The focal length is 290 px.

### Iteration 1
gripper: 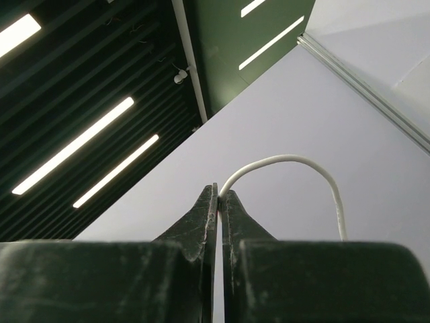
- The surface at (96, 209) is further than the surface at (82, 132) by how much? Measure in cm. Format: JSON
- {"value_cm": 107}

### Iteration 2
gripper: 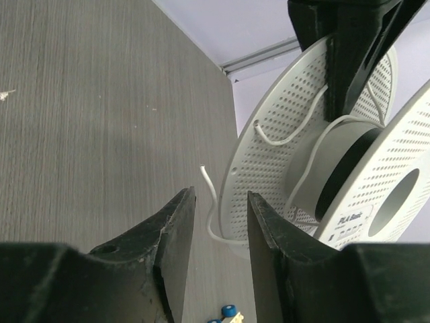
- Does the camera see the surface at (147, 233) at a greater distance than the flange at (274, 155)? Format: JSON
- {"value": false}
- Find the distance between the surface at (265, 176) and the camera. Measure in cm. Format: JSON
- {"value_cm": 19}
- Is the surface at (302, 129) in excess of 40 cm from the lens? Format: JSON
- {"value": false}
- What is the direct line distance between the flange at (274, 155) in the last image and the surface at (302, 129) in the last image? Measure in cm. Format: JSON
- {"value_cm": 3}
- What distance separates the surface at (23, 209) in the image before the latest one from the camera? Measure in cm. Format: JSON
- {"value_cm": 257}
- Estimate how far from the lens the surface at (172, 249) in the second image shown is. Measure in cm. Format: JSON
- {"value_cm": 9}
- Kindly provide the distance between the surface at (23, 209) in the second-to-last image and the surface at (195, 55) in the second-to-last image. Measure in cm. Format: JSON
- {"value_cm": 199}
